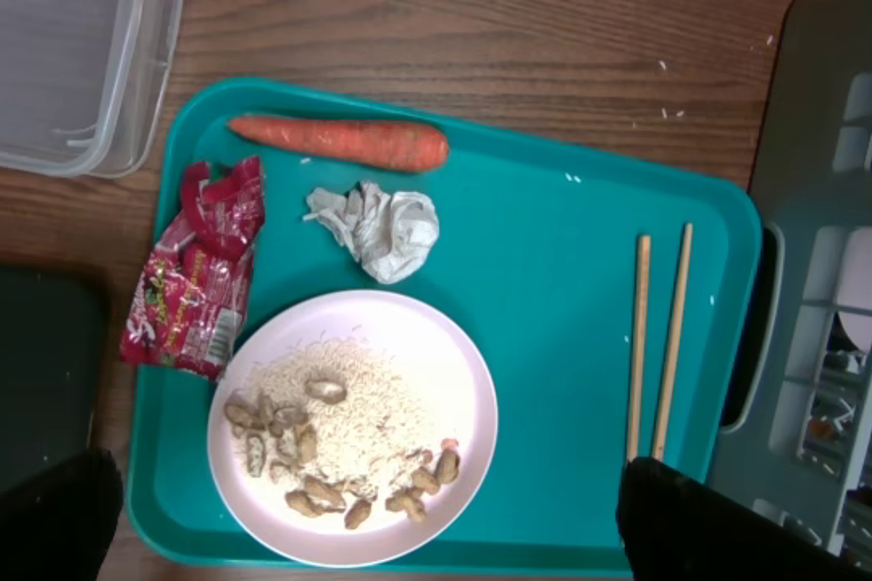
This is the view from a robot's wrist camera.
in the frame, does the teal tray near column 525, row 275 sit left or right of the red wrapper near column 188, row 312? Right.
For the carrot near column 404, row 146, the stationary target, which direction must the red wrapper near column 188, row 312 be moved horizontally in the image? Right.
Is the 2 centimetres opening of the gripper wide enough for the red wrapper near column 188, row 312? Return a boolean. False
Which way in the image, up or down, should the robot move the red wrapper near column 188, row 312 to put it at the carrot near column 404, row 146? Up.
